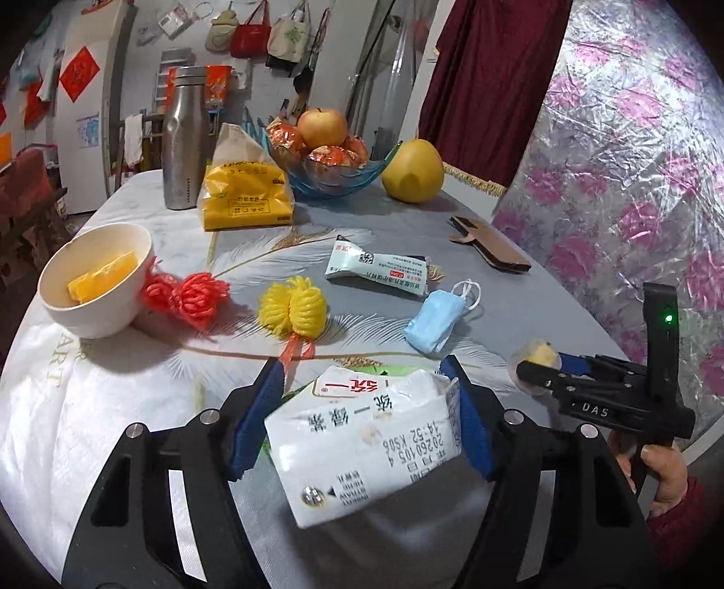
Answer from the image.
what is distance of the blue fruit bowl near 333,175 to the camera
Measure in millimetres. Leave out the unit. 384
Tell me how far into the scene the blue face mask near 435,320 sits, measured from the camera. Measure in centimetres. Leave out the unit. 22.5
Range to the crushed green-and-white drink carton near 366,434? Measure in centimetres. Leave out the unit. 8.4
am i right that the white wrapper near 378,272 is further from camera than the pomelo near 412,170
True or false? false
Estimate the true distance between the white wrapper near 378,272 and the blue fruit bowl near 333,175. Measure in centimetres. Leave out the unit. 20.4
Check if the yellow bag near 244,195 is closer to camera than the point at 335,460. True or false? false
